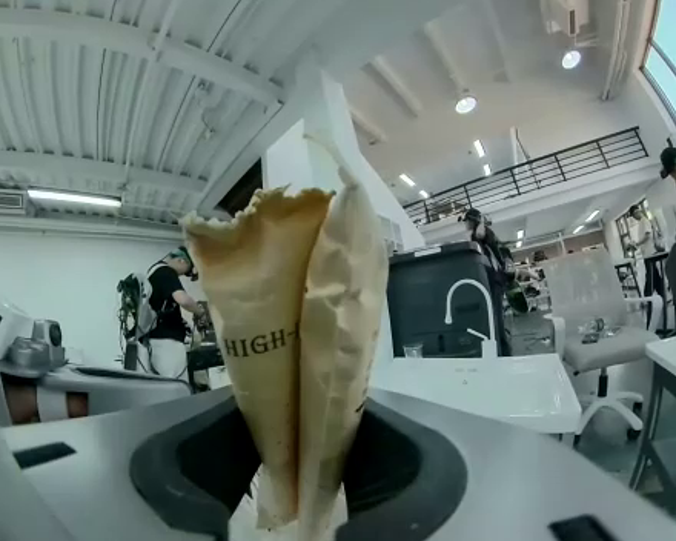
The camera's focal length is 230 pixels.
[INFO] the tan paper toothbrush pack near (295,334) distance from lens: 0.06 meters
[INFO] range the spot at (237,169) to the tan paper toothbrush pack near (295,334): 2.73 meters
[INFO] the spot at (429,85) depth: 4.42 meters
